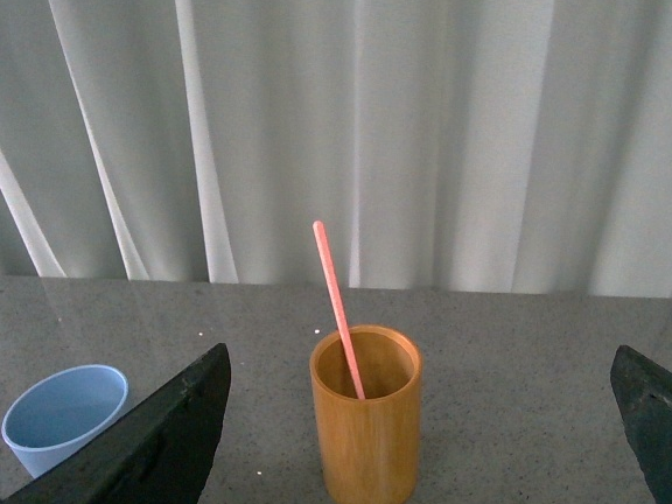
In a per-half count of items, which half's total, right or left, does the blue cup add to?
Left
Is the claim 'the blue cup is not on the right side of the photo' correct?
Yes
